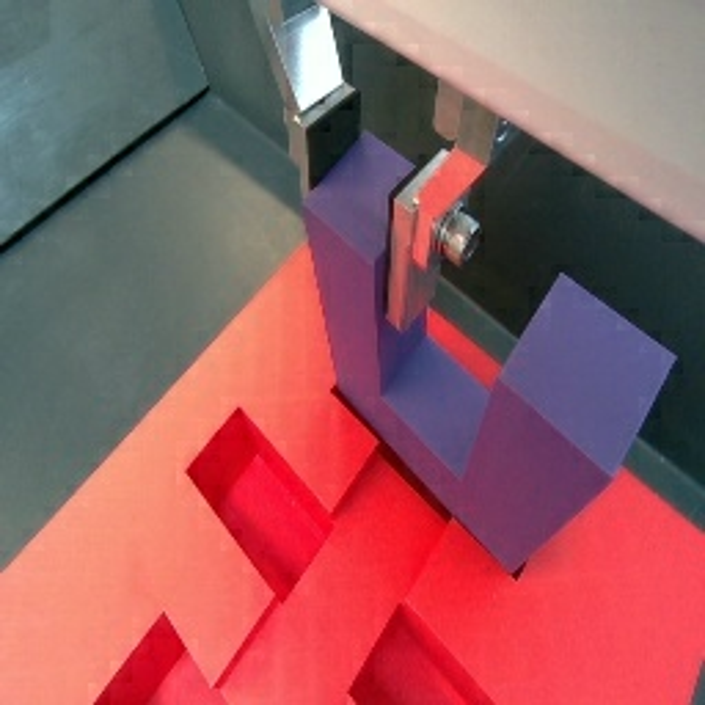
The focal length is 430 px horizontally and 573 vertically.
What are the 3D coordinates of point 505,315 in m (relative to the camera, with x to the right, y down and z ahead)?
(0.107, -0.018, 0.286)

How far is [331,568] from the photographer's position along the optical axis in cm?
18.8

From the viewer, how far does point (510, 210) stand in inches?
10.21

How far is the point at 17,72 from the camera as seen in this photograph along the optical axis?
339 mm

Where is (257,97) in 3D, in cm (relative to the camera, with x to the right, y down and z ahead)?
(-7.4, -16.2, 36.4)

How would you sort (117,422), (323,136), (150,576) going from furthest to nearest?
(117,422)
(150,576)
(323,136)

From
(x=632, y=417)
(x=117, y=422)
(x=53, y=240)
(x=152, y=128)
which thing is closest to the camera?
(x=632, y=417)

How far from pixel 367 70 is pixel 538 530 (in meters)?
0.243

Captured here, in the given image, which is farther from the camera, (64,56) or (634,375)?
(64,56)

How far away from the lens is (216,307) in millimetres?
307

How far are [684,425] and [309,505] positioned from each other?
208mm

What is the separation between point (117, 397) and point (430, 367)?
208 millimetres

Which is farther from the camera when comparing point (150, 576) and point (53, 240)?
point (53, 240)

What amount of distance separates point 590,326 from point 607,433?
0.023 metres

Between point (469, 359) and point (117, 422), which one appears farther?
point (117, 422)

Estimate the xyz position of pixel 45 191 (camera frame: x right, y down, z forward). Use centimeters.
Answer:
(-24.5, -9.9, 34.8)

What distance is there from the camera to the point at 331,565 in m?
0.188

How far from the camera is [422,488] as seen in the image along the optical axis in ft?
0.696

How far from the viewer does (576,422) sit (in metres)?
0.101

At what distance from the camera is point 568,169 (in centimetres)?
22.9

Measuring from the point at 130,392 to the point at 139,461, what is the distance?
0.091 metres

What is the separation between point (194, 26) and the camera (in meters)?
0.390

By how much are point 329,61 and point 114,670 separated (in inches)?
7.29
